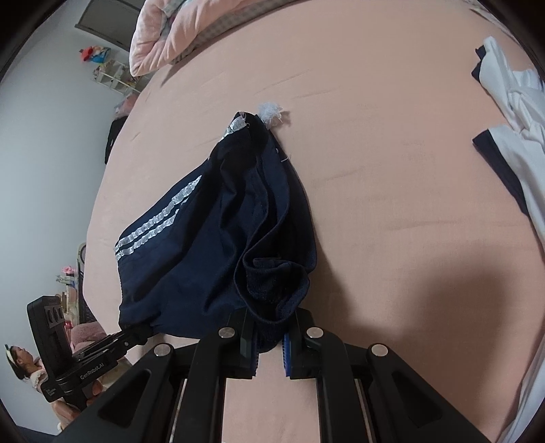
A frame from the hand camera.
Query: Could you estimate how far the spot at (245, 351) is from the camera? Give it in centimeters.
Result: 7.3
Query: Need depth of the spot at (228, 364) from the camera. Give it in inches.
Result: 2.6
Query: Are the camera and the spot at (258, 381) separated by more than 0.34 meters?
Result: no
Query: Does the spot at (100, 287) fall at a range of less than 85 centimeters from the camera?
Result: yes
